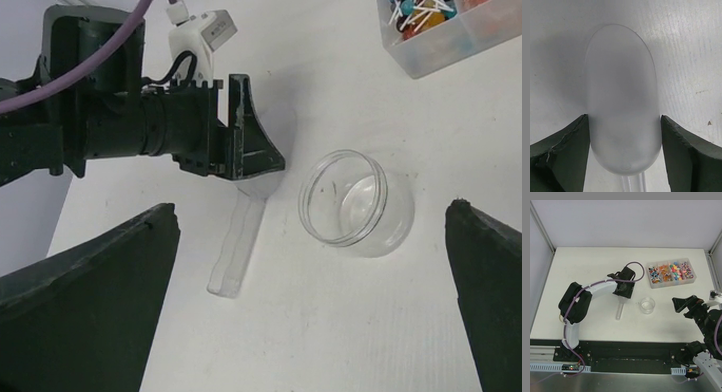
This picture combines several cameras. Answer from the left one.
Q: how much further forward from fingertips to the empty jar at (356, 203)
A: 16.5cm
Q: need to line the fingers up with the empty jar at (356, 203), which way, left or right?
A: Right
